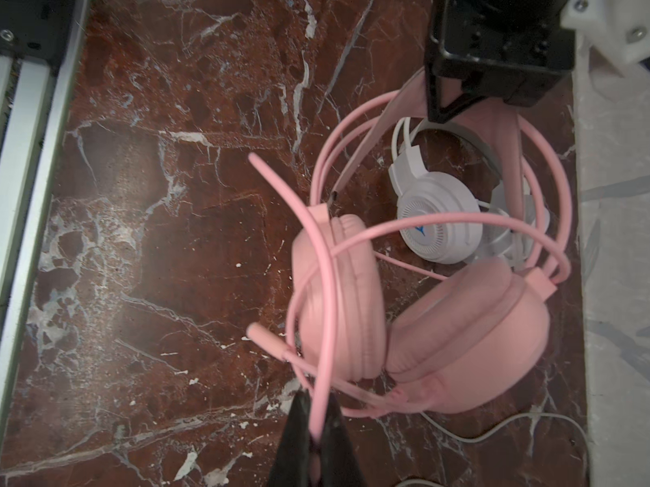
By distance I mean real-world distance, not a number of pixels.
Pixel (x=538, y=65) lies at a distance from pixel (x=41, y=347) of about 413 millimetres.
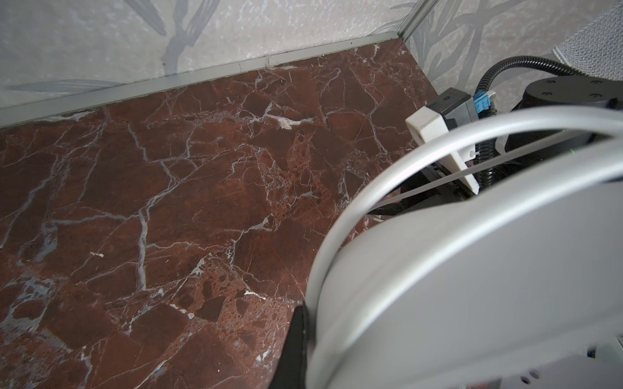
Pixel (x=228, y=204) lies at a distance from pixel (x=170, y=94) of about 168 millimetres.
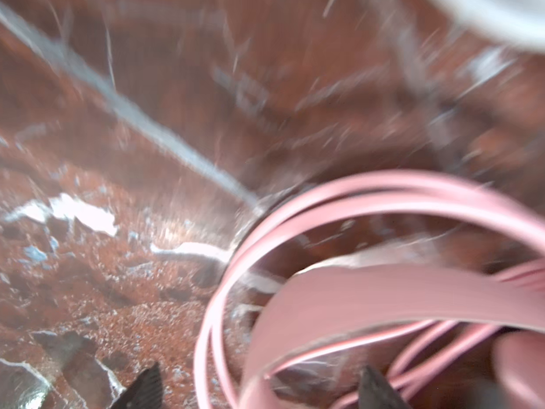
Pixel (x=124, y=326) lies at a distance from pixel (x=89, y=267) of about 39 millimetres.
